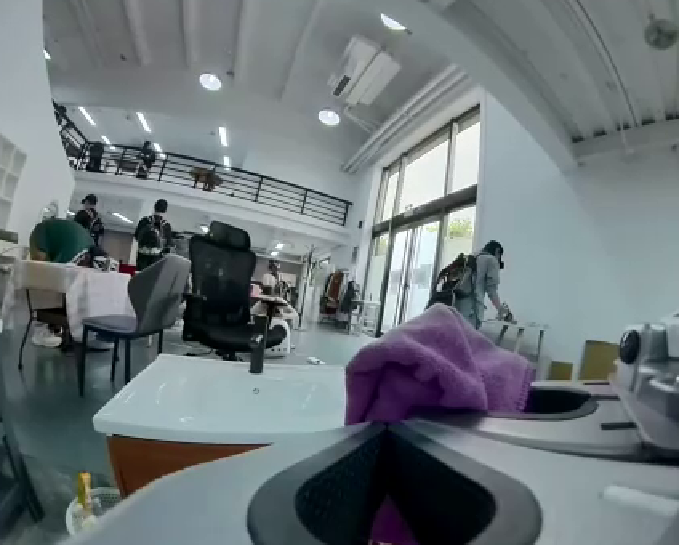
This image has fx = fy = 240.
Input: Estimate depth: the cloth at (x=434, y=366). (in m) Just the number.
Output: 0.09
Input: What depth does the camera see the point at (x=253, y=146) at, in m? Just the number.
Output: 5.59
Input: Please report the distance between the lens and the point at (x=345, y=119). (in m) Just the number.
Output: 5.55
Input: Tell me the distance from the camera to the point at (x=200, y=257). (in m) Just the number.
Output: 1.62
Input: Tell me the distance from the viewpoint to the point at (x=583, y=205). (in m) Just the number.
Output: 1.56
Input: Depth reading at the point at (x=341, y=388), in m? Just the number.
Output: 0.66
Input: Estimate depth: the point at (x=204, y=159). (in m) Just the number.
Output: 5.39
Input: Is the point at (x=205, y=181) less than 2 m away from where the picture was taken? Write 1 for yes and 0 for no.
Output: 0
